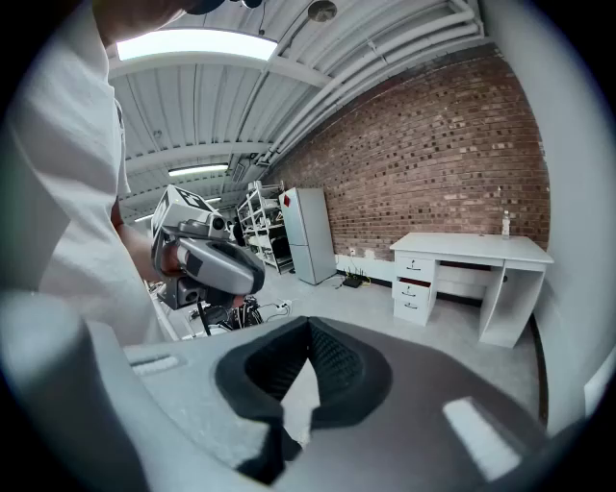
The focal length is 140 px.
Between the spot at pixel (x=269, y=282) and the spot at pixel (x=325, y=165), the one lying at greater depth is the spot at pixel (x=269, y=282).
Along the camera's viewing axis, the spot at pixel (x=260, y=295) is 225 cm out.
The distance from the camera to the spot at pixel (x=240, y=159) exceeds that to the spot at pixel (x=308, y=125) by 133 cm.
